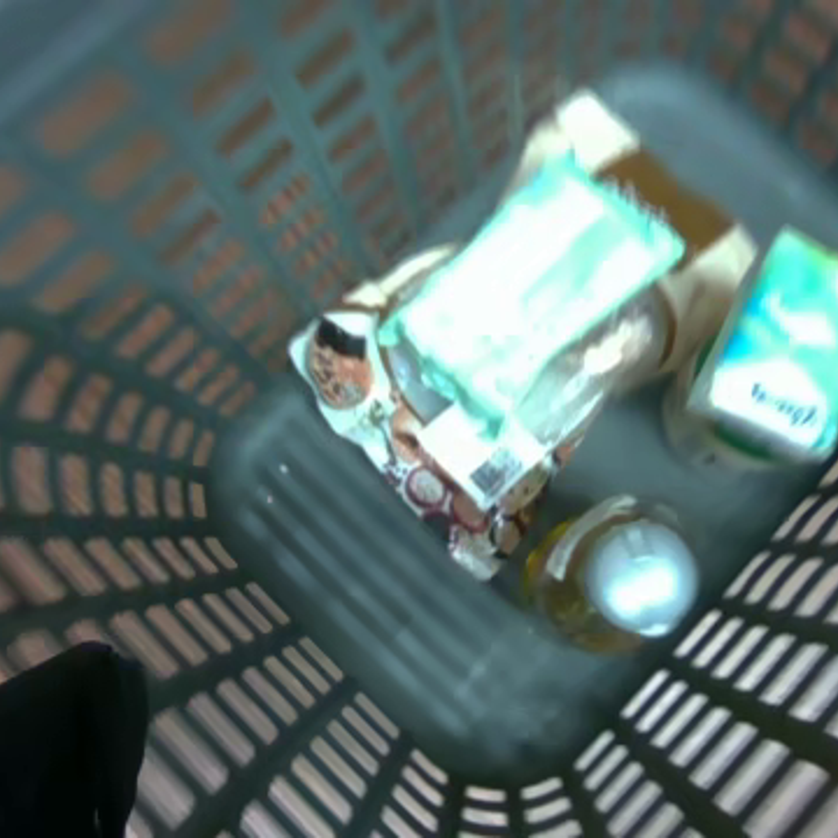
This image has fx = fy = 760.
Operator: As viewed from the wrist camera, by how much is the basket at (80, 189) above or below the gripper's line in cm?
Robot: 3.8 centimeters up.
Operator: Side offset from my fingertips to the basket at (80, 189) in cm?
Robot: 11.5 centimeters to the left.
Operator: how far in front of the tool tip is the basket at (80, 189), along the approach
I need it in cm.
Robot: 14.5 centimeters.
